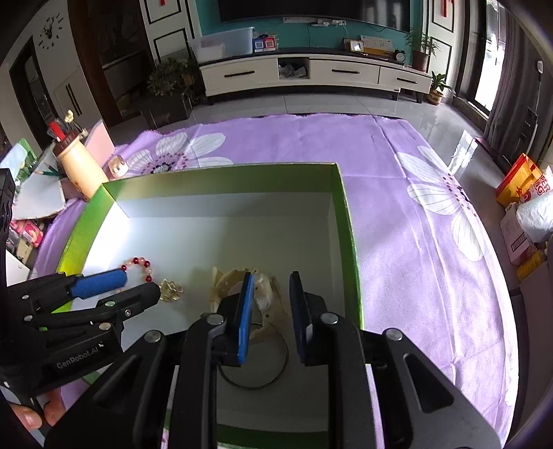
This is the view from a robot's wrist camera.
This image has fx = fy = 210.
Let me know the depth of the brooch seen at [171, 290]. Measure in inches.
~7.2 inches.
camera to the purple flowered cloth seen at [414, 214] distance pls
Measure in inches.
~8.8 inches.
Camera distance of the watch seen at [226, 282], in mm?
~178 millimeters.
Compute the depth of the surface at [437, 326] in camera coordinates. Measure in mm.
~144 millimeters.
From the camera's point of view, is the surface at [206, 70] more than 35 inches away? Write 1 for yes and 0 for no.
1
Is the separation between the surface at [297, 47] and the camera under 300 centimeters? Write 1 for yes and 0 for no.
1
